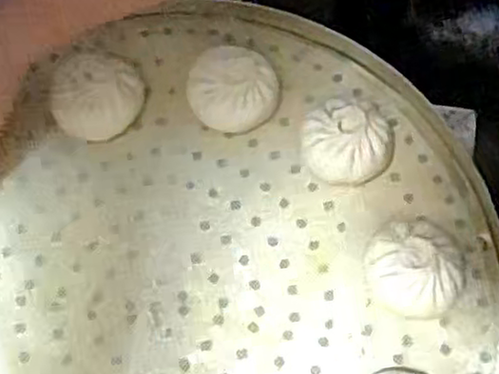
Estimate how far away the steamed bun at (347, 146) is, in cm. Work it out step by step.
Opposite edges: (300, 141), (394, 141)
True size ≈ 6.8 cm
Size in the image = 394 - 300 = 94 px
Focal length ≈ 680 px
Distance from the camera = focal length × true size / size in the image = 680 × 6.8 / 94 = 49.2 cm
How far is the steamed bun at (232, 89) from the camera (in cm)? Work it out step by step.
Opposite edges: (186, 89), (280, 89)
True size ≈ 7.2 cm
Size in the image = 280 - 186 = 94 px
Distance from the camera = focal length × true size / size in the image = 680 × 7.2 / 94 = 52.1 cm
